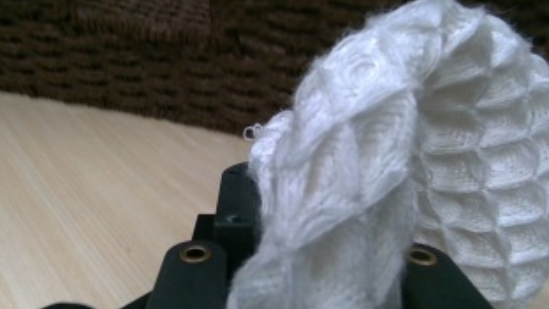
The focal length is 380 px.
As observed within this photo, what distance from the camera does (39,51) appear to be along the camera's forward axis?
0.736 feet

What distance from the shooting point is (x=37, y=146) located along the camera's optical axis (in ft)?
0.746

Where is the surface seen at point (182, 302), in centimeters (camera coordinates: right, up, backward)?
(-1.5, -2.4, -6.1)

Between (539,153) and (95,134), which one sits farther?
(95,134)

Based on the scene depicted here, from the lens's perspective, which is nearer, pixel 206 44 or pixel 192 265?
pixel 192 265

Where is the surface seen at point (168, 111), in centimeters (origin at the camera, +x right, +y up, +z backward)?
(-6.9, 2.8, -24.4)

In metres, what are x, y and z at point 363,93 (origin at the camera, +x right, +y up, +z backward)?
(0.015, 0.010, -0.067)

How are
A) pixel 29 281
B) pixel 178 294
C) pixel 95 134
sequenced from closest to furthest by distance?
1. pixel 178 294
2. pixel 29 281
3. pixel 95 134

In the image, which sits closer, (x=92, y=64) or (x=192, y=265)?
(x=192, y=265)

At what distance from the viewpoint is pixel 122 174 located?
0.216 metres

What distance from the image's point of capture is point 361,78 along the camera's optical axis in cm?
6.9

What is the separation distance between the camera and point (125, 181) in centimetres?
21.2

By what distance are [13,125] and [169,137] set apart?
106 millimetres

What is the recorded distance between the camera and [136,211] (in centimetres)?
19.9

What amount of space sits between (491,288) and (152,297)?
0.087 meters

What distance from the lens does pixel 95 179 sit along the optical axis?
212mm

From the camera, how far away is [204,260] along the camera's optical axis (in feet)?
0.239

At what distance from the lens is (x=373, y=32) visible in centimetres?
7.5

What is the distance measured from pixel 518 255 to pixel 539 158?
0.025m

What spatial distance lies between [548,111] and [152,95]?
0.667 ft

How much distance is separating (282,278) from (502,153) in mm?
65

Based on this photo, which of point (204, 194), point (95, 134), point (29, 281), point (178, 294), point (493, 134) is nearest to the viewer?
point (178, 294)

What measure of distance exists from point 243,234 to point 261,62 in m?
0.136
